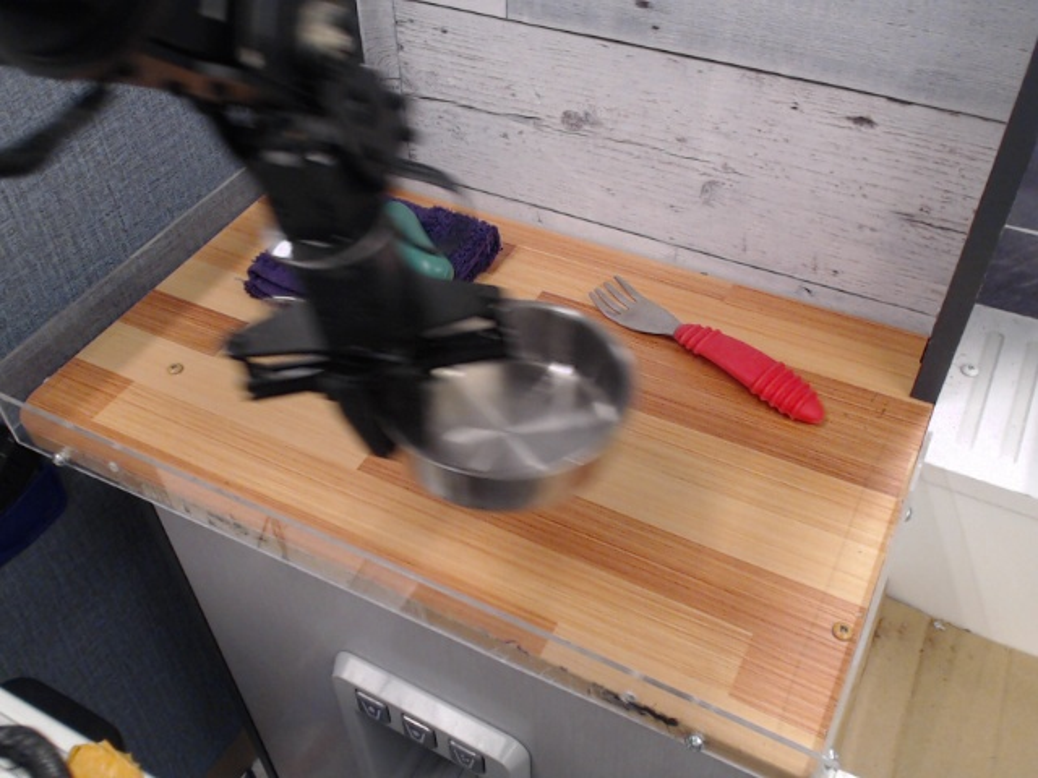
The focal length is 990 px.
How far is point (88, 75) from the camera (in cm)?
23.9
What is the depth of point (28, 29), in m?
0.186
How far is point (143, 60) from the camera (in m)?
0.218
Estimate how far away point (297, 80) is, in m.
0.257
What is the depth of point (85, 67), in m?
0.196
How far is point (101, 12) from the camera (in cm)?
18.7
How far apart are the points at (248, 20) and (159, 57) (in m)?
0.028
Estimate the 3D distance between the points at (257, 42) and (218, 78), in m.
0.013
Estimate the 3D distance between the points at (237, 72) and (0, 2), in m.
0.055
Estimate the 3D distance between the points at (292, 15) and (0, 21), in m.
0.079
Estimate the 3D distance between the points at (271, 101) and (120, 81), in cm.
3.7
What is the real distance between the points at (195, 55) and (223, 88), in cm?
2.4
